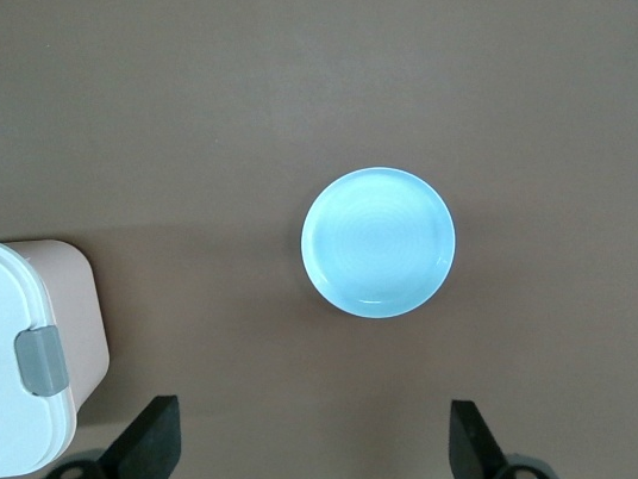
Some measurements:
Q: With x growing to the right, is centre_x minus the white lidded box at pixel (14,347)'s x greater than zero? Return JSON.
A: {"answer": "yes"}
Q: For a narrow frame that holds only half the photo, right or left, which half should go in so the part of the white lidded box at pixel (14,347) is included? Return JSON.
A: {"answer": "left"}
